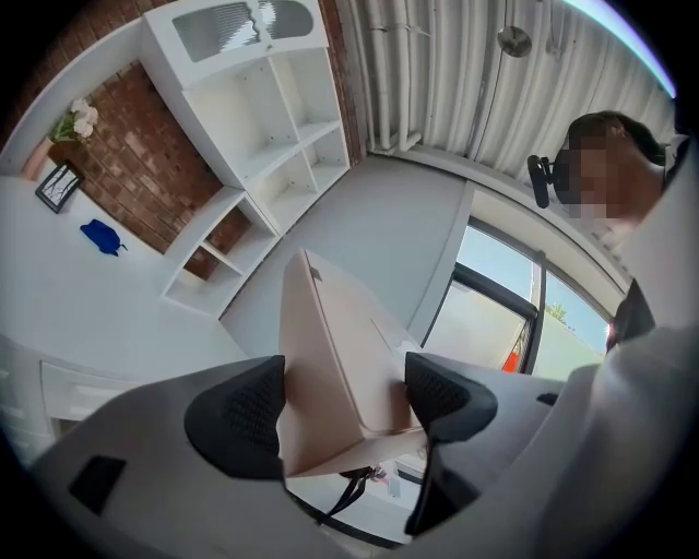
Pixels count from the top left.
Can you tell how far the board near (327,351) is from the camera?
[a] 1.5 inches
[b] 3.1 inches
b
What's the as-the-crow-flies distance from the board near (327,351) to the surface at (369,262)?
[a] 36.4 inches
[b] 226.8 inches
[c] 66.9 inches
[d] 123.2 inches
a
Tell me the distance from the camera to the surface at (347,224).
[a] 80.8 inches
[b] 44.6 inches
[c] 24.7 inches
b
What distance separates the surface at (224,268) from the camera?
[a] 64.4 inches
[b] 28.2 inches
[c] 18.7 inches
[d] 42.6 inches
b
